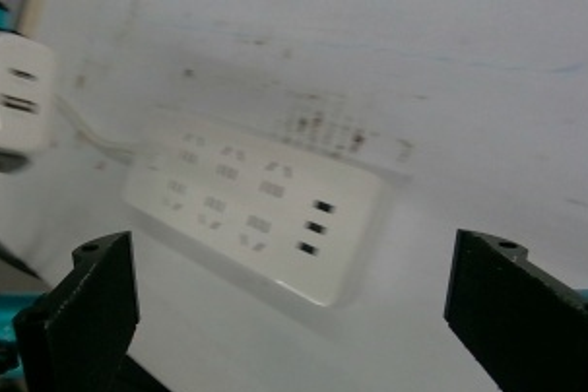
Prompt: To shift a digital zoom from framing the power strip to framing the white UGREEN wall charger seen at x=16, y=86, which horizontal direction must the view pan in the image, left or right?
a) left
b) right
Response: a

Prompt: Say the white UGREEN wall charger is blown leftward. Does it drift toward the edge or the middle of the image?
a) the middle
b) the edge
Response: b

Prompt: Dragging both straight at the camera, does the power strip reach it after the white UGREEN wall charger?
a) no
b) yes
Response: b

